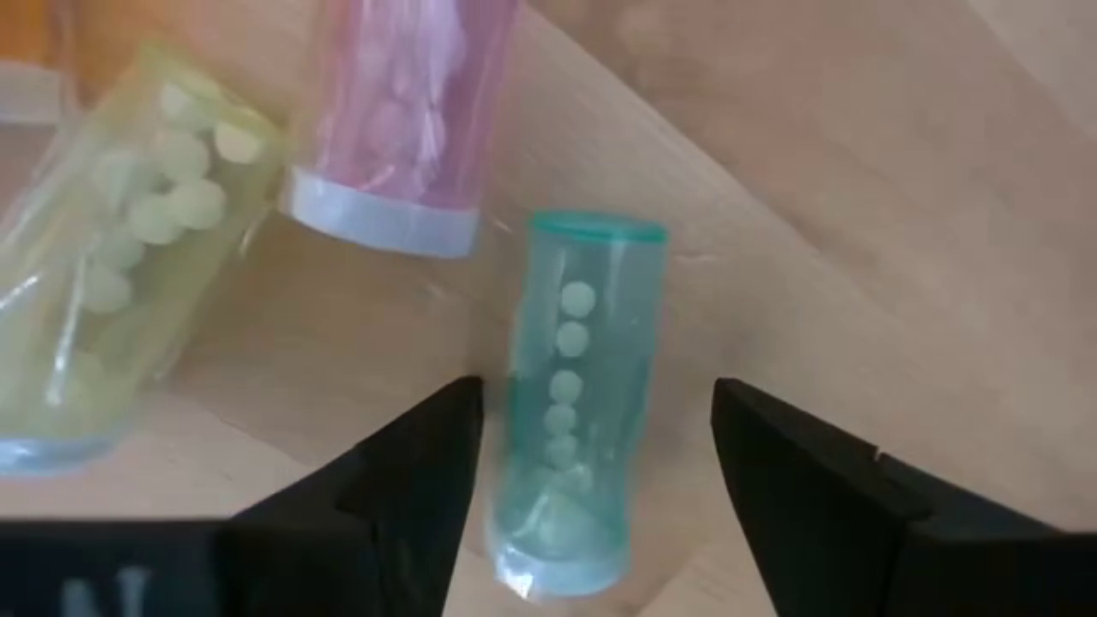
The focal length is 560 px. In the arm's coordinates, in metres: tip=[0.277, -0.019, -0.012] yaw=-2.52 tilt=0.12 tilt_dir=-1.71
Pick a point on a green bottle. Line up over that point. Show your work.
Green bottle: at (578, 398)
Where the gripper would land: (603, 405)
Gap right in the picture ~ -0.005 m
Gap up in the picture ~ 0.003 m
Picture right, in the arm's axes = (cos(yaw), sin(yaw)) = (cos(-2.52), sin(-2.52)) = (-0.813, -0.582)
Picture up, in the arm's axes = (-sin(yaw), cos(yaw)) = (0.582, -0.813)
Move = gap right * picture right + gap up * picture up = -0.005 * (-0.813, -0.582) + 0.003 * (0.582, -0.813) = (0.006, 0.000) m
Goal = tip + move = (0.277, -0.019) + (0.006, 0.000) = (0.283, -0.019) m
Length of the move = sqrt(0.006**2 + 0.000**2) = 0.006 m
Already lined up (within 0.02 m)? 0.006 < 0.02, so yes
